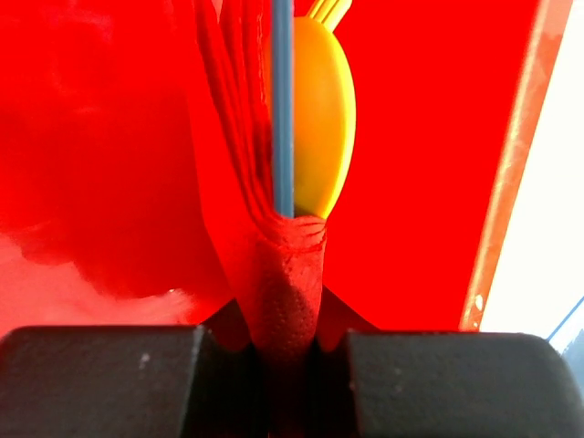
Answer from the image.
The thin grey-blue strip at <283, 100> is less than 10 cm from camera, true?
yes
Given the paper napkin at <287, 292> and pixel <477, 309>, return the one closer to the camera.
The paper napkin at <287, 292>, it seems.
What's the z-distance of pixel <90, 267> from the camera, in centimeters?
Depth: 11.9 cm.
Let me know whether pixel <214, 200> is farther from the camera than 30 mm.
yes
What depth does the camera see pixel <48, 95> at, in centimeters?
Close to 9.6 cm.
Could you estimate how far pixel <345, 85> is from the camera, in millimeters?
Approximately 70 mm.
